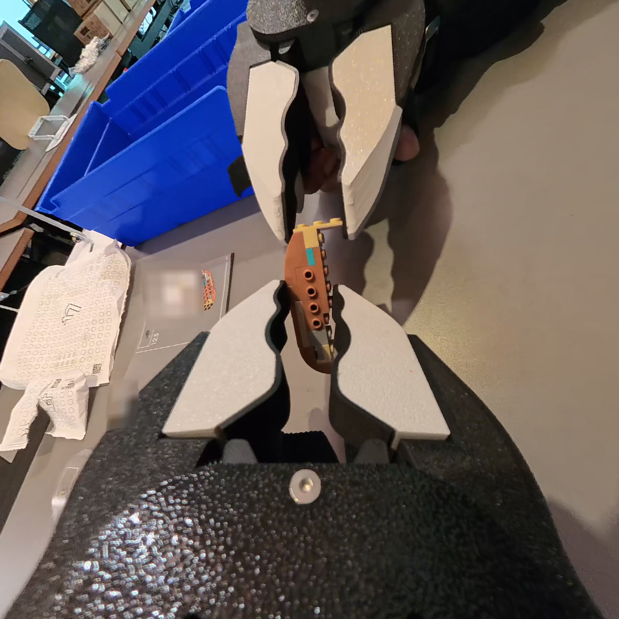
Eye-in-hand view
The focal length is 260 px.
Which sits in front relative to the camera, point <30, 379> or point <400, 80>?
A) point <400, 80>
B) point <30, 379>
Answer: A) point <400, 80>
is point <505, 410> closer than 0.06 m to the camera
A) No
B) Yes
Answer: A) No
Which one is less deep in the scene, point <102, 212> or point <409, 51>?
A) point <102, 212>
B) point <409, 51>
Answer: B) point <409, 51>
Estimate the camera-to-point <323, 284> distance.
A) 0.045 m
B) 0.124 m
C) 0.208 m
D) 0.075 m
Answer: B) 0.124 m
